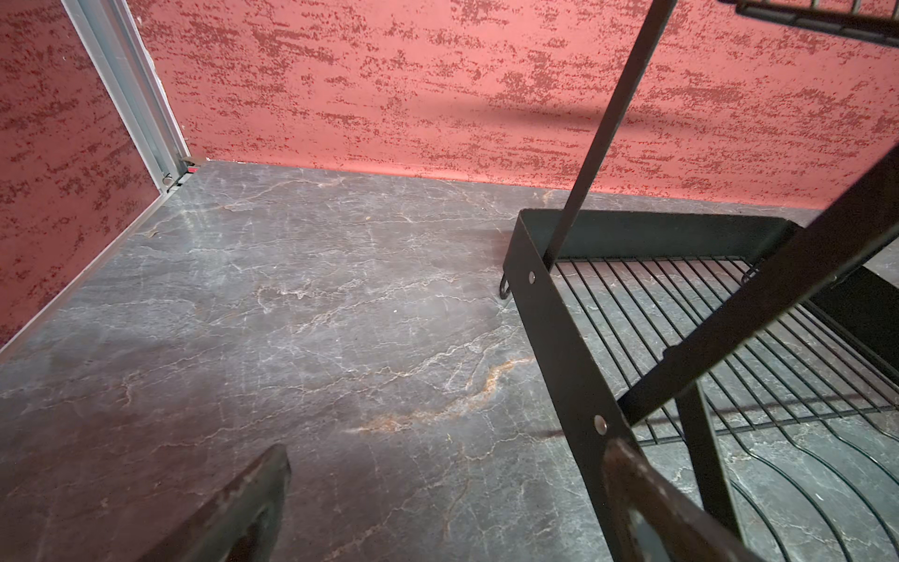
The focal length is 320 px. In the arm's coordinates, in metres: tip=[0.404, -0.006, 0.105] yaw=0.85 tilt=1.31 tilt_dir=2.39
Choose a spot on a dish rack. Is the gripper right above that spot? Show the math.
Dish rack: at (713, 334)
Going straight down, the gripper lands at: (422, 541)
Error right in the image ≈ 0.084 m
Error up in the image ≈ 0.027 m
Image right, in the arm's axes = (cos(yaw), sin(yaw)) = (cos(0.85), sin(0.85)) = (0.660, 0.751)
Image up, in the arm's axes = (-sin(yaw), cos(yaw)) = (-0.751, 0.660)
Move = error right × image right + error up × image up = 0.084 × (0.660, 0.751) + 0.027 × (-0.751, 0.660) = (0.035, 0.081) m
Target = tip + move = (0.404, -0.006) + (0.035, 0.081) = (0.439, 0.075) m
Length of the move = √(0.035² + 0.081²) = 0.088 m
Lined up (within 0.02 m)? 0.088 ≥ 0.02, so no
